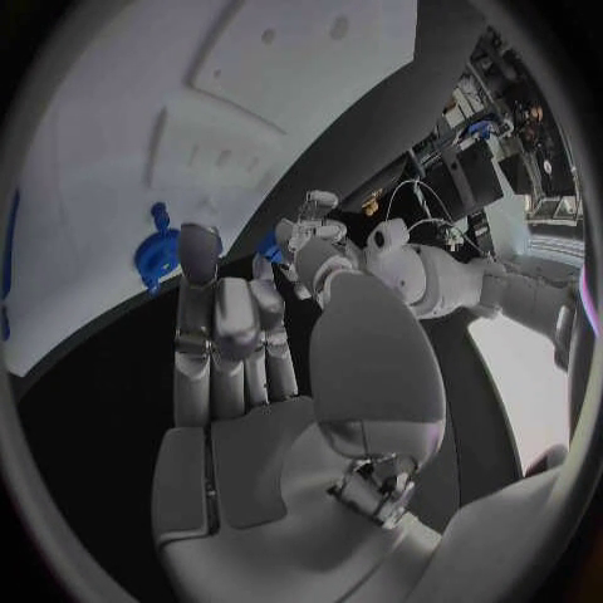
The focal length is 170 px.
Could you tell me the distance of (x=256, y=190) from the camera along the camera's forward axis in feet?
0.662

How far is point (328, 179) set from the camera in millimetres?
321

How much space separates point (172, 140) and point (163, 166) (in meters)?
0.017

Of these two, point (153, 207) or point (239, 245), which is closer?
point (153, 207)

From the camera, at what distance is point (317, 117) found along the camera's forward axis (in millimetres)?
135

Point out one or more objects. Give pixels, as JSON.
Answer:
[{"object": "board", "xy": [124, 126]}]

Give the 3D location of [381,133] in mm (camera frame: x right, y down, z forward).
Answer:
(158, -251, 235)

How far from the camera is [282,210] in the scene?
13.00 inches

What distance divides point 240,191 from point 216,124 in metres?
0.099

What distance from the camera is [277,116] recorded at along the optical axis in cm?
10.8

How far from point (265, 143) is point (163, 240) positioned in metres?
0.124

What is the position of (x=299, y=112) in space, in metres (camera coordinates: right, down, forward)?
(0.002, -0.137, 0.118)

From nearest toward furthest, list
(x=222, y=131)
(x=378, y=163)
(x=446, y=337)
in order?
(x=222, y=131) → (x=378, y=163) → (x=446, y=337)

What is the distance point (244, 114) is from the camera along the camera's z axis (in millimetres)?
91

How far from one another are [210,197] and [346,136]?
0.201 meters

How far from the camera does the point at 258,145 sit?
0.418ft

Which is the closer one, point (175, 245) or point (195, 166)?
point (195, 166)

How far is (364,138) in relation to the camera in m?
0.230
